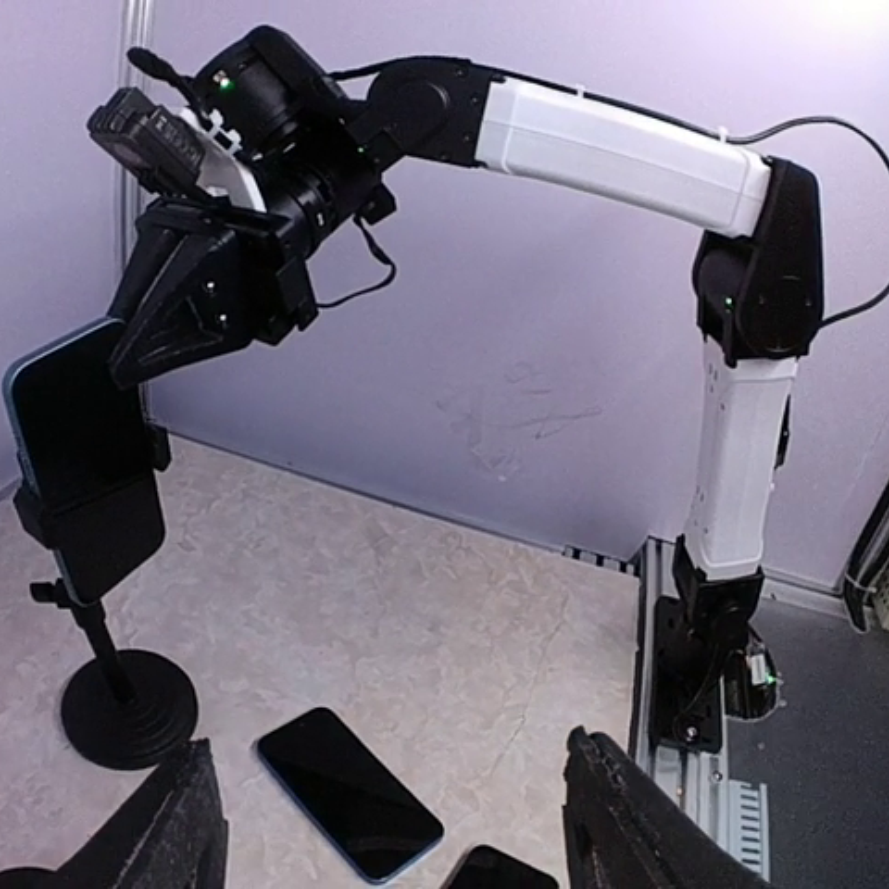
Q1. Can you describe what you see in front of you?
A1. A black and white robot arm reaches across a pale work area, with its gripper at a phone on a black stand with a round base. Another dark-screened phone lies flat on the table, and part of a dark object shows at the bottom edge. Two dark gripper fingers are visible in the lower corners, and pale lilac walls stand behind.

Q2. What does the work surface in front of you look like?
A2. It is a light beige tabletop with a mottled, stone-like pattern.

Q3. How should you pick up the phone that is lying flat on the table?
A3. Grip it gently by its two long side edges and avoid pressing on the screen.

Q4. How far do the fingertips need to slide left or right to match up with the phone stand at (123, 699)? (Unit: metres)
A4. 0.202 to the left

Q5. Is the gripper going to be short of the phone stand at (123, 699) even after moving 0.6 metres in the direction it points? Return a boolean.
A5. False

